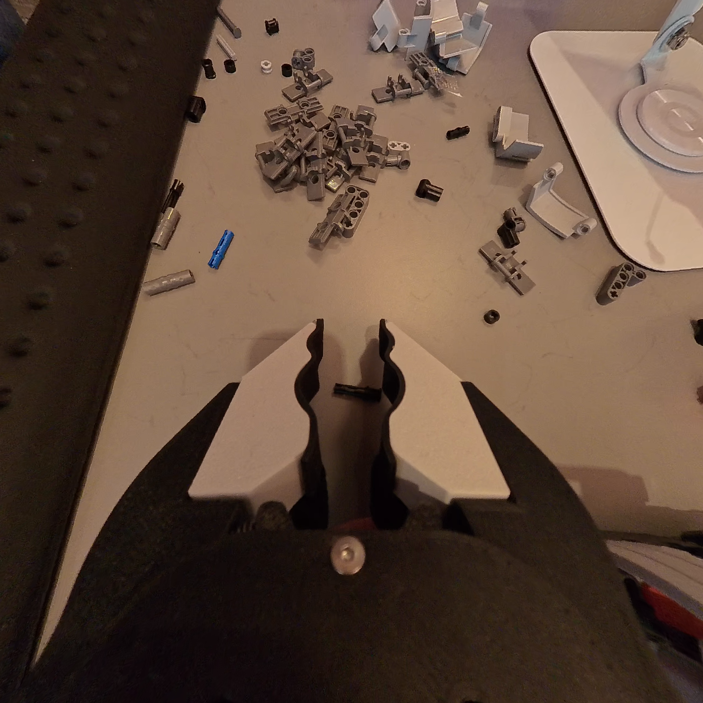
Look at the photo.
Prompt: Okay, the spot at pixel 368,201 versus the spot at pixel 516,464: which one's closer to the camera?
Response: Pretty sure it's the spot at pixel 516,464.

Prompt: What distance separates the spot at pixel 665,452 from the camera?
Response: About 0.156 m.

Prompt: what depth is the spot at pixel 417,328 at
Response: Depth: 0.166 m.

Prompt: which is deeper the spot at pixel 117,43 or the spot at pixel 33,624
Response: The spot at pixel 117,43 sits farther back.

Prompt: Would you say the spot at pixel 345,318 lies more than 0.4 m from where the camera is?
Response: nope

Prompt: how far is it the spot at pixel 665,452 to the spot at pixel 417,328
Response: Somewhere around 0.145 m.

